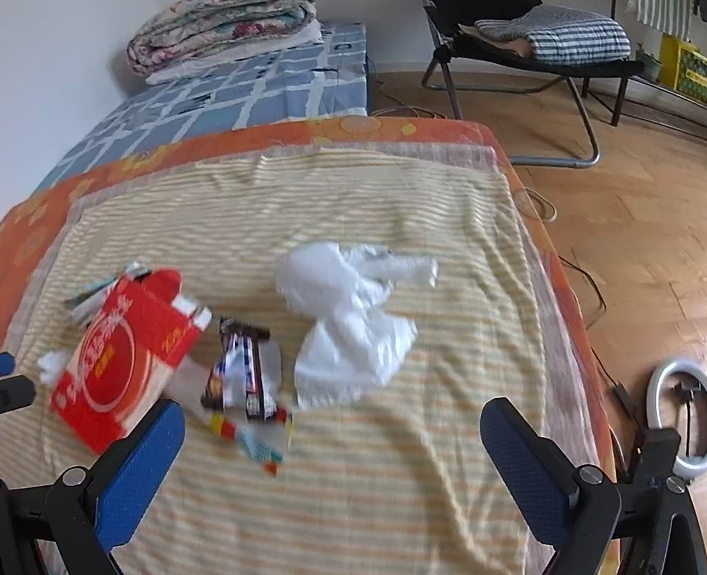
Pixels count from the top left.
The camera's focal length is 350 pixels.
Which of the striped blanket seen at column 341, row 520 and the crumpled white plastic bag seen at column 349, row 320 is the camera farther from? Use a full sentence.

Of the pair the striped blanket seen at column 341, row 520 and the crumpled white plastic bag seen at column 349, row 320, the one farther out is the crumpled white plastic bag.

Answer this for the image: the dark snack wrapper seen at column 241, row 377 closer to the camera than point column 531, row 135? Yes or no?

Yes.

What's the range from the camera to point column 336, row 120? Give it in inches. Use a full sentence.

In camera coordinates, point column 336, row 120 has a depth of 20.9 in.

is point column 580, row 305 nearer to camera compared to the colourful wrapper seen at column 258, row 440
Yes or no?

No.

